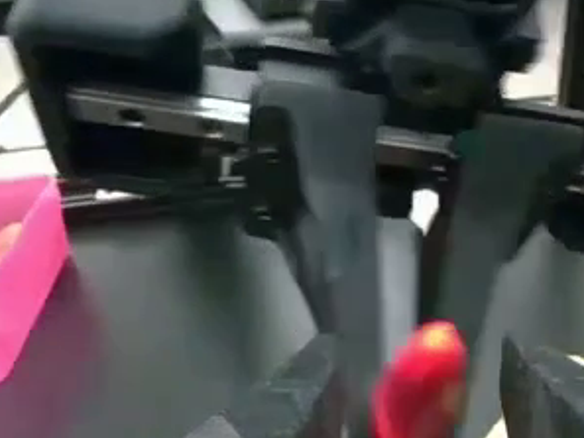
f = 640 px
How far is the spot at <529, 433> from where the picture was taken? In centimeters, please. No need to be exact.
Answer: The spot at <529, 433> sits about 9 cm away.
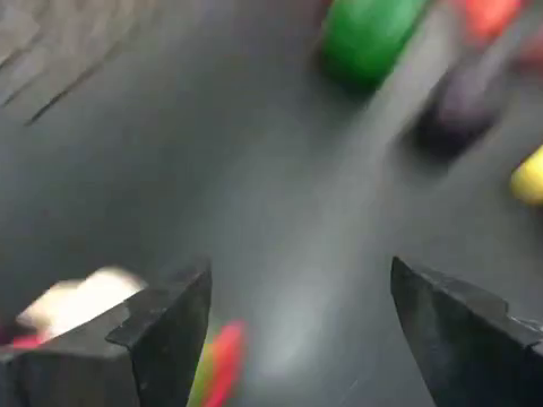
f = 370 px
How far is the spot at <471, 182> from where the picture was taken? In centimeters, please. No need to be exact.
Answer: The spot at <471, 182> sits about 31 cm away.
